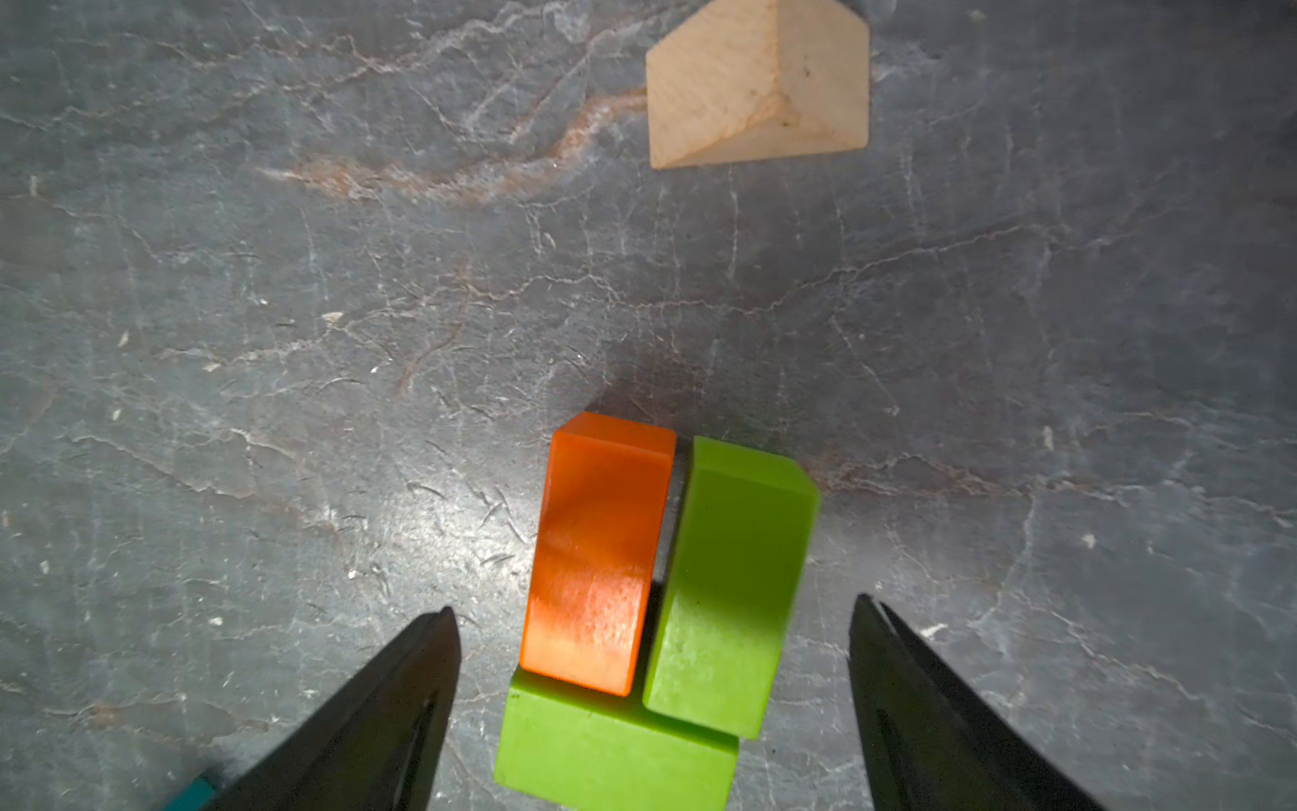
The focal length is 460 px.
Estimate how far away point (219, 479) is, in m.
0.156
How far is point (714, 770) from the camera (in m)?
0.103
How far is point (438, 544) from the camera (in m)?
0.150
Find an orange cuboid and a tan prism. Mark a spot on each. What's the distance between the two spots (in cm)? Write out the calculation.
Orange cuboid: at (596, 555), depth ≈ 10.3 cm
Tan prism: at (758, 86), depth ≈ 10.0 cm
Gap in the image plane ≈ 10.3 cm
Depth gap = 10.3 − 10.0 = 0.3 cm
Distance = √(gap in the image plane² + depth gap²) = √(10.3² + 0.3²) = 10.3 cm
